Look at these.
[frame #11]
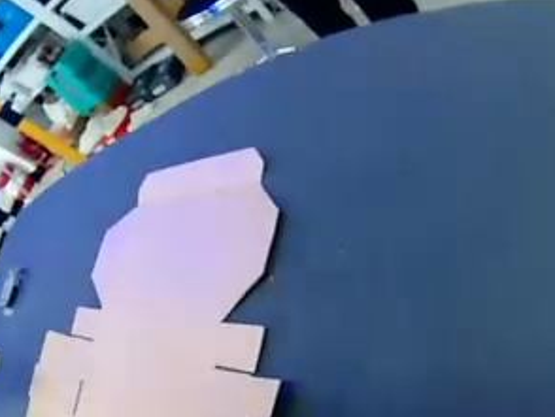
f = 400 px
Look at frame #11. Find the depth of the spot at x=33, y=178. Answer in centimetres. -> 333.1 cm
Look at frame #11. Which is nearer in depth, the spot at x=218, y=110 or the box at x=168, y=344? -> The box at x=168, y=344
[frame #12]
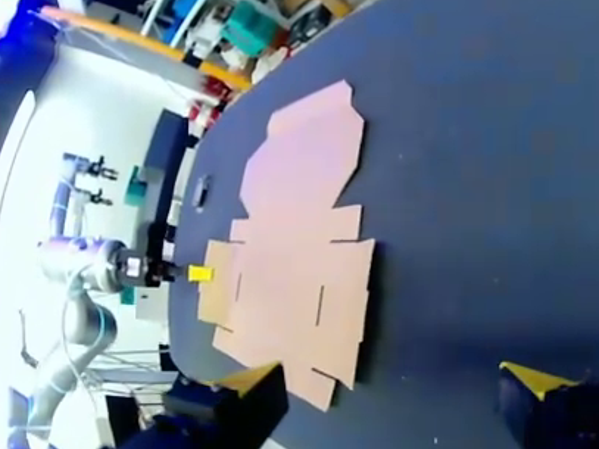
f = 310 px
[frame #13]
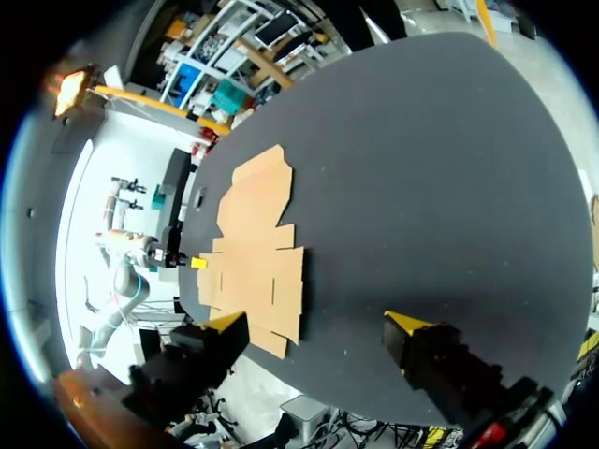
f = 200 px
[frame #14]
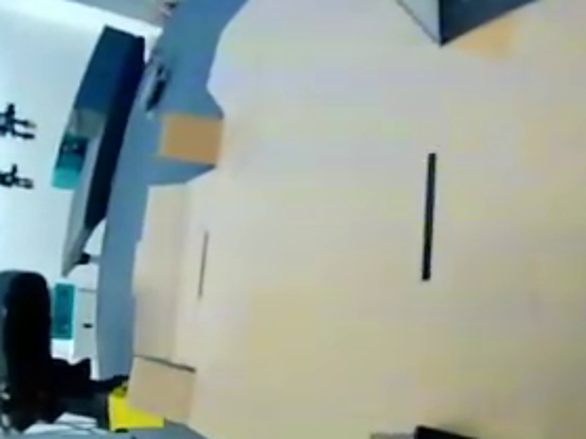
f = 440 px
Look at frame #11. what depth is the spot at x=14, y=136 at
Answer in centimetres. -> 311.7 cm
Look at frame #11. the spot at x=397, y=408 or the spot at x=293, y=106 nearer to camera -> The spot at x=397, y=408
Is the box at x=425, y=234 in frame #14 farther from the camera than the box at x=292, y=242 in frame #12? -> No
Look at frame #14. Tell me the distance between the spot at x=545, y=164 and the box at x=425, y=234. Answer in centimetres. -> 4.7 cm
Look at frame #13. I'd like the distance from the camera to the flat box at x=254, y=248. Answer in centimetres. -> 36.4 cm
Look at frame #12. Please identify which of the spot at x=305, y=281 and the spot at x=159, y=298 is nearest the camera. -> The spot at x=305, y=281
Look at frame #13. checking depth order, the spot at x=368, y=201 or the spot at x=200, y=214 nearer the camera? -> The spot at x=368, y=201
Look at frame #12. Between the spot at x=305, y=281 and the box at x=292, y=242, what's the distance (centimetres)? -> 6.0 cm
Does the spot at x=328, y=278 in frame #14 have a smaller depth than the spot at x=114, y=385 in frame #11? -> Yes
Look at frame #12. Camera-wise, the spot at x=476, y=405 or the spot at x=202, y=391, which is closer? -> The spot at x=202, y=391
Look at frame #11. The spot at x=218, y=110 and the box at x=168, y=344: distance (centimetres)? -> 31.8 cm
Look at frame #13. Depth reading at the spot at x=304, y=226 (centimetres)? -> 29.4 cm
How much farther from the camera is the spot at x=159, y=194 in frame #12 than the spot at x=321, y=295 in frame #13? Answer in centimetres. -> 116.0 cm
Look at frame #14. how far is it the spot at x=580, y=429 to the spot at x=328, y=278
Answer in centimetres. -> 11.4 cm
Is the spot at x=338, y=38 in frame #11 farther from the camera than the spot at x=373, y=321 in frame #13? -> Yes
